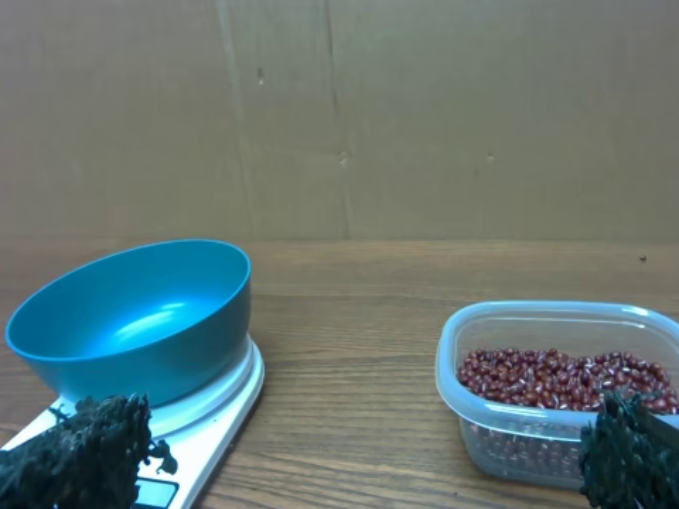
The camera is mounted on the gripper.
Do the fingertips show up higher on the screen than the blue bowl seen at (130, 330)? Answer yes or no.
no
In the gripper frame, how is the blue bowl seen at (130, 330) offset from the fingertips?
0.212 m to the left, then 0.154 m down, then 0.258 m forward
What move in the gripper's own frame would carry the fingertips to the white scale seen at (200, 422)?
0.122 m to the left, then 0.168 m down, then 0.167 m forward
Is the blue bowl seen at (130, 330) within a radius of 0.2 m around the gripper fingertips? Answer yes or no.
no
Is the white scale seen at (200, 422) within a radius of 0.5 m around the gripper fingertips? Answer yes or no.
yes
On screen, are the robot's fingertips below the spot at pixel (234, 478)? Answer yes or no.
no
